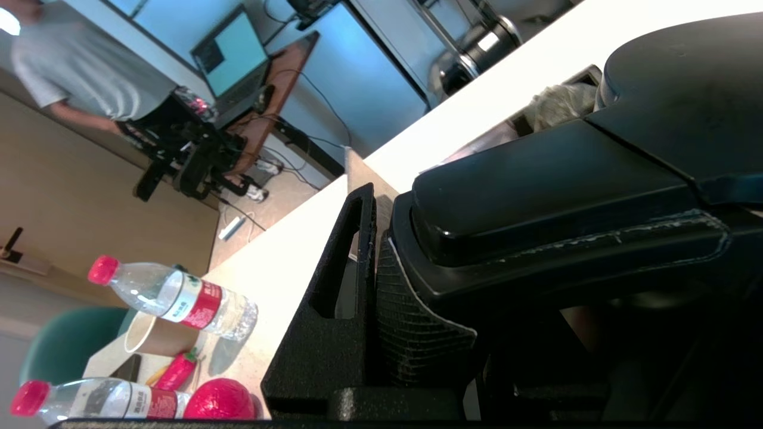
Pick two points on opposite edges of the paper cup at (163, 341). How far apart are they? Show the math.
Actual span: about 10.3 cm
Opposite edges: (127, 330), (190, 349)
Span in pixels = sqrt((190 - 127)^2 + (349 - 330)^2) = 66 px
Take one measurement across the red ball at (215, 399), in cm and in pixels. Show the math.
Actual span: about 6.8 cm
Opposite edges: (189, 399), (251, 399)
Span in pixels = 251 - 189 = 62 px
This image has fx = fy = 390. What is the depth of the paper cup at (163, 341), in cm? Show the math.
Depth = focal length * actual span / span in pixels = 390 * 10.3 / 66 = 60.9 cm
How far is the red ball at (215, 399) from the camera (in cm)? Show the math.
Depth = focal length * actual span / span in pixels = 390 * 6.8 / 62 = 42.8 cm
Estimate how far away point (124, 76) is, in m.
1.606
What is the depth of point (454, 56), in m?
1.254
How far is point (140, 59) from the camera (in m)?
1.638
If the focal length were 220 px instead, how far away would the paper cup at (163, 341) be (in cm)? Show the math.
Depth = focal length * actual span / span in pixels = 220 * 10.3 / 66 = 34.3 cm
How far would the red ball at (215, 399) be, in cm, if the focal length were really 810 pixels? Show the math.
Depth = focal length * actual span / span in pixels = 810 * 6.8 / 62 = 88.8 cm
